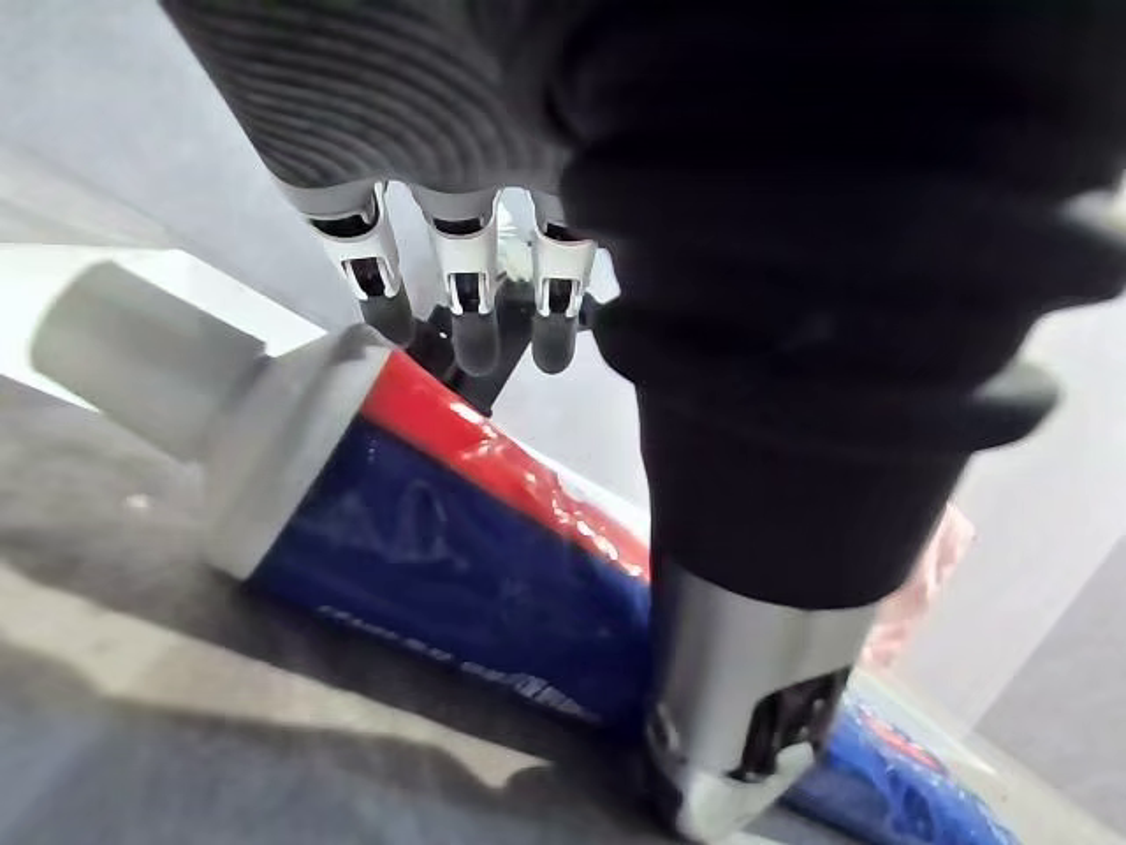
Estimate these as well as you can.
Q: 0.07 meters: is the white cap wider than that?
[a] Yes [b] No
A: b
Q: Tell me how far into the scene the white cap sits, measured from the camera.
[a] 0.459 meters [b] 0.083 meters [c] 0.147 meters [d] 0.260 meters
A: b
